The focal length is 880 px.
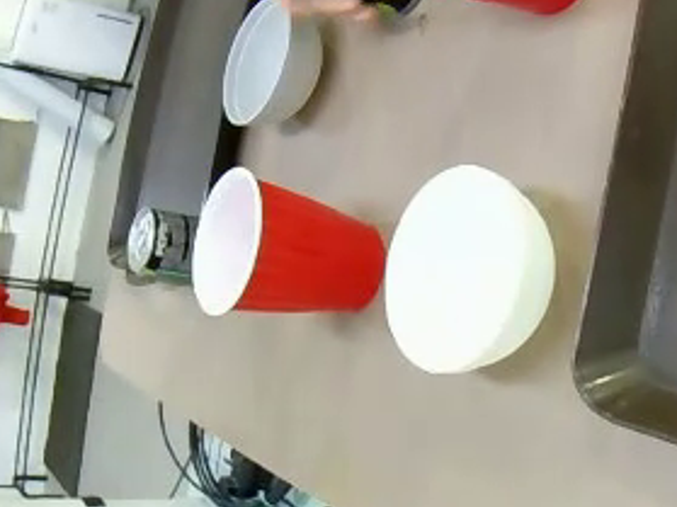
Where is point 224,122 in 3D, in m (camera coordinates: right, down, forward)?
(-0.108, -0.124, 0.819)

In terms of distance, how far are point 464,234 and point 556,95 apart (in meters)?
0.103

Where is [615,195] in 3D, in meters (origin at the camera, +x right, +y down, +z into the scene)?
(0.133, -0.031, 0.414)

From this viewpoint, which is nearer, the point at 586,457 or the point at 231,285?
the point at 586,457

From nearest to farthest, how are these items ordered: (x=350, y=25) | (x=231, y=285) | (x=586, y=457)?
(x=586, y=457), (x=231, y=285), (x=350, y=25)

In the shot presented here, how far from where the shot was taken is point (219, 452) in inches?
40.41

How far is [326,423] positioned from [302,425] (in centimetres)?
3.5

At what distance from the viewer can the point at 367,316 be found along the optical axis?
2.011 feet

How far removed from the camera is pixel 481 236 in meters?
0.454

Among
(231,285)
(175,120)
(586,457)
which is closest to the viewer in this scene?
(586,457)

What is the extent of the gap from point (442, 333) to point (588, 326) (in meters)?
0.083

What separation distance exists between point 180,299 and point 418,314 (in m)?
0.472

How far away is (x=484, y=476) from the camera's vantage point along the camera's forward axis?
48.7 centimetres

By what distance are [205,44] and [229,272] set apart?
40.7 centimetres

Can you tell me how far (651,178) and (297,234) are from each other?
0.768 ft

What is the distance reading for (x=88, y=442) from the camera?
413.0 centimetres

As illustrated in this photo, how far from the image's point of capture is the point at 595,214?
453 millimetres

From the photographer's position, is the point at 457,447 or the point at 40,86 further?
the point at 40,86

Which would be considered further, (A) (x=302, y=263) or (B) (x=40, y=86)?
(B) (x=40, y=86)

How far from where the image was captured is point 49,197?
429.5cm

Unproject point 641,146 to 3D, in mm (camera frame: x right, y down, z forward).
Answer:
(146, -55, 413)

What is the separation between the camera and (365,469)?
0.585m

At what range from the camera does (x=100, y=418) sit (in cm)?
401.0
